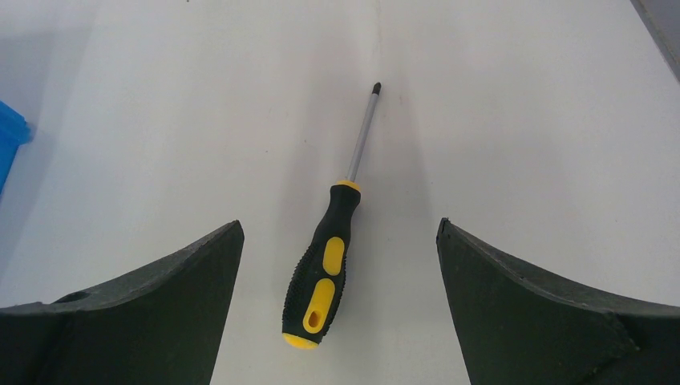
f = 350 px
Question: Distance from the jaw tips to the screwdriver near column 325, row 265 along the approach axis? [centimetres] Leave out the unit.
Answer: 0.9

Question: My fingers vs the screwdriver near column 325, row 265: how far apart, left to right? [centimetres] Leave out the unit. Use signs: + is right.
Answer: -0.8

